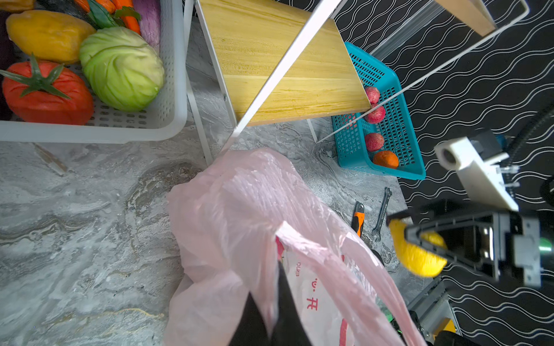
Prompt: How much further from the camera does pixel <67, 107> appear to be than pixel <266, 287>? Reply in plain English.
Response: Relative to the camera, pixel <67, 107> is deeper than pixel <266, 287> by 152 millimetres.

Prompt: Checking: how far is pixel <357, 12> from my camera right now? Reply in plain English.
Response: The distance from the camera to pixel <357, 12> is 566 millimetres.

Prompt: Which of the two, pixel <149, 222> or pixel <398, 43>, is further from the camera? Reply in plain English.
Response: Of pixel <149, 222> and pixel <398, 43>, the camera is farther from pixel <398, 43>.

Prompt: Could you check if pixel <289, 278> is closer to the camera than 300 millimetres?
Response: yes

